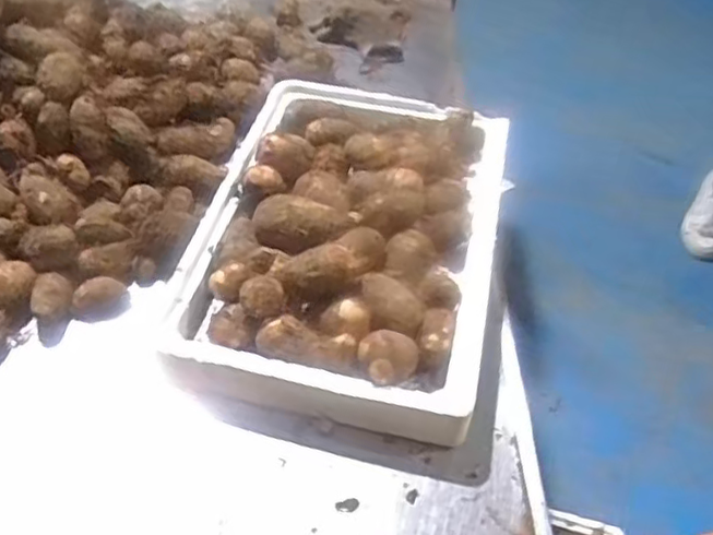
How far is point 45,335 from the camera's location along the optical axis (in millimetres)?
679

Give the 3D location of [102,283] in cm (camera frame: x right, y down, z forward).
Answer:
(-24.8, 1.5, 69.3)

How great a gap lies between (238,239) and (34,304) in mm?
201

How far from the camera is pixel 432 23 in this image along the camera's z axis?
1095 millimetres

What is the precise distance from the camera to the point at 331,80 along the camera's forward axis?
3.120ft

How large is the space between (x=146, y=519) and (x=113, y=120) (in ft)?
1.430

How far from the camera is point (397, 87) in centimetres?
103.5

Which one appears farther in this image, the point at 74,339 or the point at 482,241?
the point at 482,241

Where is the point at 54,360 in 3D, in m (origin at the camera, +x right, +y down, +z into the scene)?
(-0.282, 0.087, 0.663)

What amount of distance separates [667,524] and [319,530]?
1074mm

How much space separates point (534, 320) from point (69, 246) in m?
1.272

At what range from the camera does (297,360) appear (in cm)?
62.9

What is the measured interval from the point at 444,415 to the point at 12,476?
36.0 cm

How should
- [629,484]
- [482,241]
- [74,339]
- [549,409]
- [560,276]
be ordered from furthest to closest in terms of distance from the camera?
1. [560,276]
2. [549,409]
3. [629,484]
4. [482,241]
5. [74,339]

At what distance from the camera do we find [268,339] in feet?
2.048

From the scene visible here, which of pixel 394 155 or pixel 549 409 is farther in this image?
pixel 549 409

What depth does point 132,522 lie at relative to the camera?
1.857 feet

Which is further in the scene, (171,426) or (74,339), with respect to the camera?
(74,339)

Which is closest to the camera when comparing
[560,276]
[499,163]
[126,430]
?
[126,430]

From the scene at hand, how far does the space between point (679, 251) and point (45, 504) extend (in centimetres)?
177.5

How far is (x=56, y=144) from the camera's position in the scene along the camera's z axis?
752mm

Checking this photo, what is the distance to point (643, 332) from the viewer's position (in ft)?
5.860

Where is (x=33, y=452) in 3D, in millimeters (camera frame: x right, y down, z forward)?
(-273, 157, 600)
